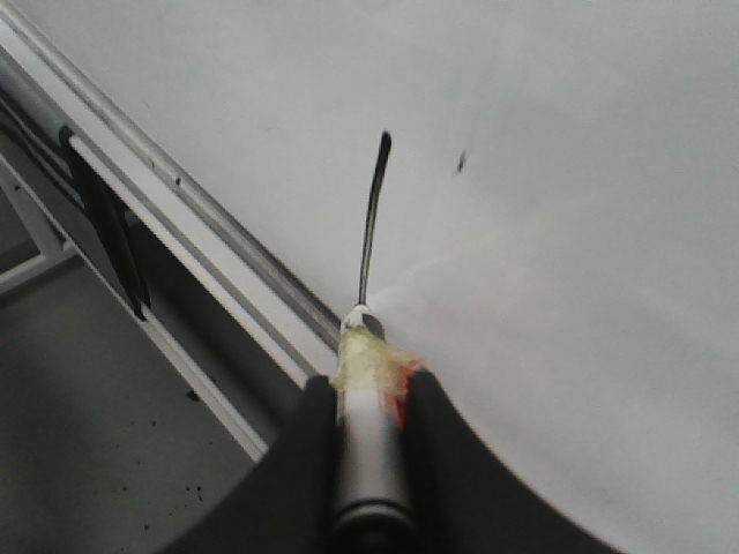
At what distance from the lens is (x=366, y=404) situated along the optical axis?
10.2cm

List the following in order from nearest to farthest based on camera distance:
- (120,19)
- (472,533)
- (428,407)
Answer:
(472,533), (428,407), (120,19)

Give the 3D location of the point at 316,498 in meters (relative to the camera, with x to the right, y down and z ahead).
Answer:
(-0.007, 0.030, 0.072)

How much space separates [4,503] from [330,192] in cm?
107.5

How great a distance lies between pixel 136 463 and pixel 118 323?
288 millimetres

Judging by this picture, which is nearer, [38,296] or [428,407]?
[428,407]

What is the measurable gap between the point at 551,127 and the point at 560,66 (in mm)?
13

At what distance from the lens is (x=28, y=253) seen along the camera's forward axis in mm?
1140

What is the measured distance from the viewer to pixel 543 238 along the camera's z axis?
134 millimetres

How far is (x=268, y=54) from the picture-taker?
0.174 m

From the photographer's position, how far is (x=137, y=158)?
33.2 centimetres

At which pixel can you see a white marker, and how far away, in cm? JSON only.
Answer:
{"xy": [371, 439], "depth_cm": 9.3}

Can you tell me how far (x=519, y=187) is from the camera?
0.429 feet

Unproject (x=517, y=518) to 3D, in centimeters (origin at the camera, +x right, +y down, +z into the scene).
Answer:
(1.7, 3.0, 6.6)

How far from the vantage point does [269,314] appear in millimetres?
292

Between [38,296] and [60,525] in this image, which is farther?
[38,296]

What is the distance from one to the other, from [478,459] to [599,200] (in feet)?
0.207

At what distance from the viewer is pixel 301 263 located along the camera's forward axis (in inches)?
9.42
